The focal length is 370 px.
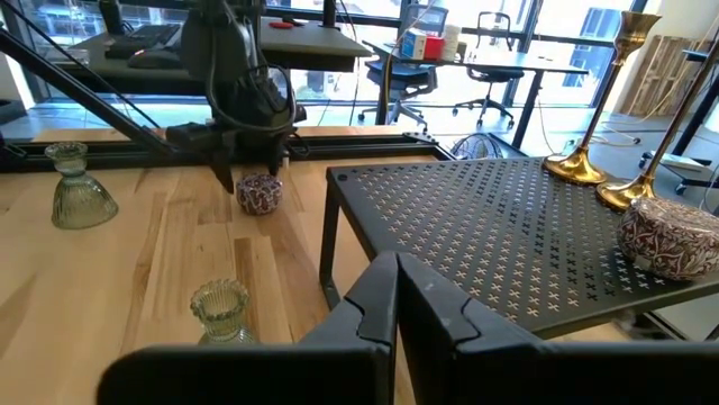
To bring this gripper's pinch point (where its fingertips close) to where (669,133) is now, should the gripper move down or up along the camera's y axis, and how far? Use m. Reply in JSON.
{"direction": "up", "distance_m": 0.083}

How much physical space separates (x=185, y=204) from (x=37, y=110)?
11.323 ft

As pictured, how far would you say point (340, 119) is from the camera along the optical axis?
3.44 m

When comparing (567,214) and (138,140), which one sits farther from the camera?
(138,140)

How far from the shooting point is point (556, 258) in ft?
0.84

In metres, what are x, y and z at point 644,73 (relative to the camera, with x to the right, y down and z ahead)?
(3.477, -1.621, 4.500)

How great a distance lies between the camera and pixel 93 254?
39.8 centimetres

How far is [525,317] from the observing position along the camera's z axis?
0.20 metres

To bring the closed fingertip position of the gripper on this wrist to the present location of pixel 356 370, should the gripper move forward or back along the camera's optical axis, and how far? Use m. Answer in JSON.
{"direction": "back", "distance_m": 0.075}

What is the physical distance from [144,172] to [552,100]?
4.90 m

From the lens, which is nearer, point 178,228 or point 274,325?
point 274,325

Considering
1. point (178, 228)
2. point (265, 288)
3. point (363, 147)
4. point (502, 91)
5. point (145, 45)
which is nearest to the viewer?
point (265, 288)

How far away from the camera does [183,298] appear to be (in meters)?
0.36

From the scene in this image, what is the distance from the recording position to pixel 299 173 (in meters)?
0.62

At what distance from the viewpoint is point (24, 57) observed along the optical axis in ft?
1.54

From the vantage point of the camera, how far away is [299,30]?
114.7cm

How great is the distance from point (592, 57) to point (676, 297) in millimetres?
5157

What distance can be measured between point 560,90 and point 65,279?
5092 millimetres

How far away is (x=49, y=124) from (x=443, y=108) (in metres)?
3.45

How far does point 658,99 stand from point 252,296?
6016mm

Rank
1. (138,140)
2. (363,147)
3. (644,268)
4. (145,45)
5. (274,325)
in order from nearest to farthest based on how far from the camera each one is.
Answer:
(644,268) → (274,325) → (138,140) → (363,147) → (145,45)

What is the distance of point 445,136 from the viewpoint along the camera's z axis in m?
3.38

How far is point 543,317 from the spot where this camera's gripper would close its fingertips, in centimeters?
13.9

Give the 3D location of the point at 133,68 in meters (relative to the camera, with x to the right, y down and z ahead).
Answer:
(-0.537, -0.311, 0.828)

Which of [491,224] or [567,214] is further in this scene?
[567,214]

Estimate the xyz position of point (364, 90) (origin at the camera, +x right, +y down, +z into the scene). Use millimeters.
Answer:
(-18, -1088, 3511)

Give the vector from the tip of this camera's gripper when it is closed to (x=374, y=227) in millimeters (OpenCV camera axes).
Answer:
(-4, -1, 157)
